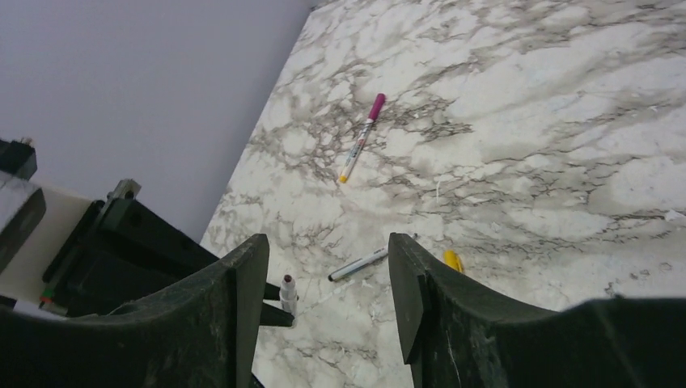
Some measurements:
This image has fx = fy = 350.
The forward offset of the pen at x=358, y=145 from the gripper's fingertips along the gripper's pointing direction is 30 cm.
The left/right displacement of the pen at x=358, y=145 relative to the tool tip is 3 cm to the right.
